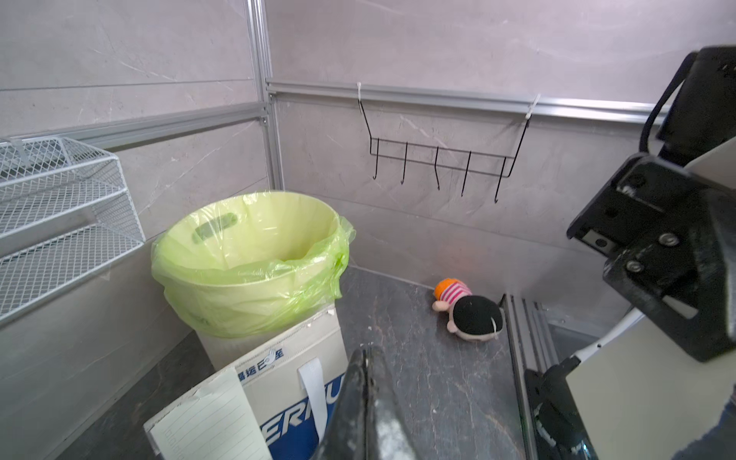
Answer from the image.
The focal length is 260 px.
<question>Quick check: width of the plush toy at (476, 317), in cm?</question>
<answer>It measures about 9.7 centimetres.</answer>
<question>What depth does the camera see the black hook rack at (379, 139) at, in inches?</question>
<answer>That's 26.7 inches.</answer>
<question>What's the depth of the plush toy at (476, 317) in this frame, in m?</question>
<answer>Maybe 0.572 metres.</answer>
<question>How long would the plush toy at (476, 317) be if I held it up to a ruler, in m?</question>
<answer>I make the plush toy at (476, 317) about 0.169 metres.</answer>
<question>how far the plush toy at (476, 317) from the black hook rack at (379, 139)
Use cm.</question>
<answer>Around 46.4 centimetres, point to point.</answer>
